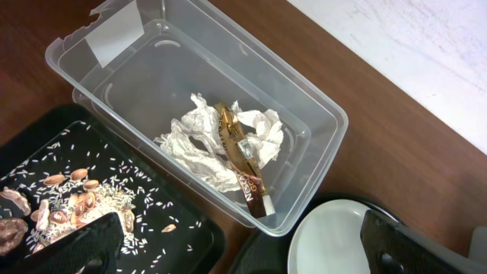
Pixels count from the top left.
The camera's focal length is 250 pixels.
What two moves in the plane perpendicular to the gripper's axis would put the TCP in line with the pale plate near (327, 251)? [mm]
The gripper should go 126 mm right and 244 mm down.

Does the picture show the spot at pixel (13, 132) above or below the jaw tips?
In the picture, the spot at pixel (13, 132) is above the jaw tips.

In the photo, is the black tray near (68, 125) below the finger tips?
No.

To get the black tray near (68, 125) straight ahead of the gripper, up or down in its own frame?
Move the gripper down.

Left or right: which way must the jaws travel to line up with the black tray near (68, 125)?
Left, no doubt.

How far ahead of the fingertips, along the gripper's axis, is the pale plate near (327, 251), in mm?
Still 186 mm.

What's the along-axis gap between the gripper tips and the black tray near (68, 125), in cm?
23.0 cm or so.

